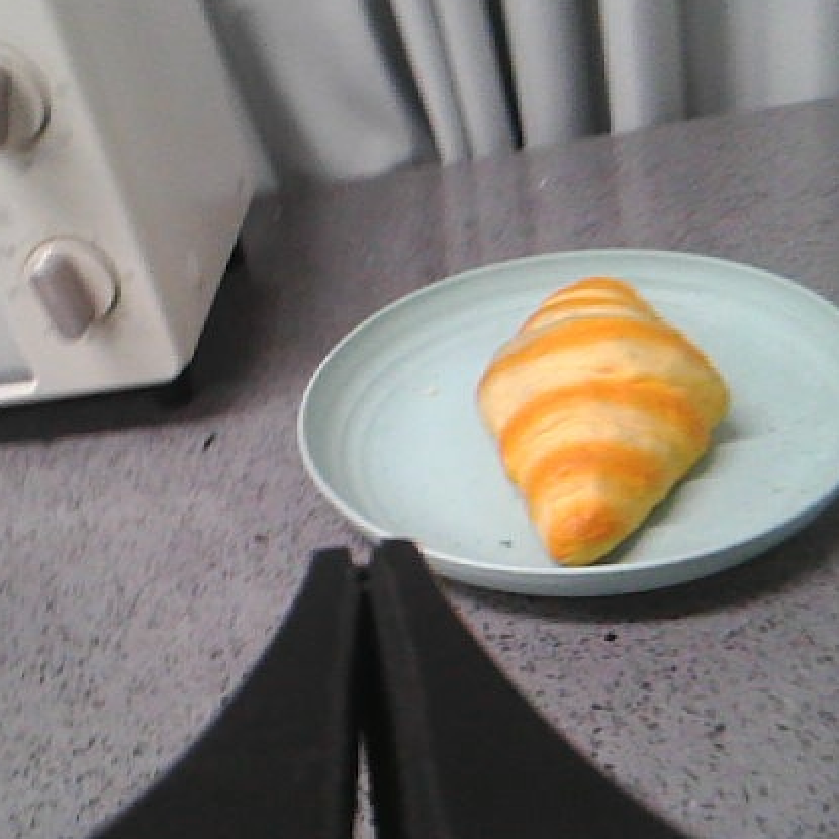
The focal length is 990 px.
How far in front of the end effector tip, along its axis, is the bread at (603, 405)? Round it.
19 cm

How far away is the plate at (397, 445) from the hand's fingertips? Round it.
26 cm

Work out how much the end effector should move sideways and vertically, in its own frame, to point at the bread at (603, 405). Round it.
8 cm to the right; 6 cm down

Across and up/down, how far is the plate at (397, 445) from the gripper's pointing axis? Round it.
1 cm to the right; 10 cm down

